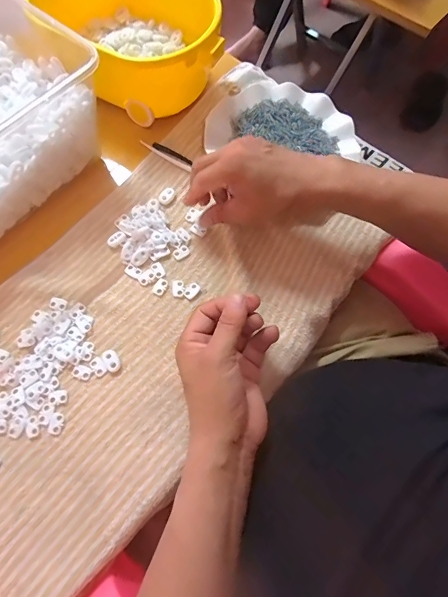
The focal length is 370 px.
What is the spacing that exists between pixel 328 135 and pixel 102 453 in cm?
44.5

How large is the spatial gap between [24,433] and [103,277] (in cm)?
16.9

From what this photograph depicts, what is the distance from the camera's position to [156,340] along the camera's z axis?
0.378 m

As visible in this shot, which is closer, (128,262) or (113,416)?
(113,416)

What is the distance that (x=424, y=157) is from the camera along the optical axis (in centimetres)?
124.5

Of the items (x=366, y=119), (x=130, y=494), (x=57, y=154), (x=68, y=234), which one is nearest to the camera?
(x=130, y=494)

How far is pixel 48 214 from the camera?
461mm

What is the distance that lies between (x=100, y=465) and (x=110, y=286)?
0.173 m

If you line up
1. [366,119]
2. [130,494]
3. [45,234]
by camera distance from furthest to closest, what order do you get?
[366,119] > [45,234] > [130,494]

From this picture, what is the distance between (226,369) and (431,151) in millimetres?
1268

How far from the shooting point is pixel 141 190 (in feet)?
1.423

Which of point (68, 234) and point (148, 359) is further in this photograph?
point (68, 234)

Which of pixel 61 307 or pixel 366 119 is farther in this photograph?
pixel 366 119

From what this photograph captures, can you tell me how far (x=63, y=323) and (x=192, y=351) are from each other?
0.149m

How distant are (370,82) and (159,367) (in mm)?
1189

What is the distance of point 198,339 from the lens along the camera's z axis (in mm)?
329

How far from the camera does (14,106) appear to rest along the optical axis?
0.372m

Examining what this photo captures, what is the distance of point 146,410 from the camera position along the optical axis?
0.357 m

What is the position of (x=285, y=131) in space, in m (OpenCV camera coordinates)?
(0.079, -0.217, 0.468)

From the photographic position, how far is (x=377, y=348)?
0.427m

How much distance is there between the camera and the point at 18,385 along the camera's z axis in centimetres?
34.9

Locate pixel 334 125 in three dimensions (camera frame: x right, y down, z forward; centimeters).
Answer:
(14.0, -22.1, 46.5)

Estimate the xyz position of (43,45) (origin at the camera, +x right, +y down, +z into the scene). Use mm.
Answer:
(-220, -309, 408)
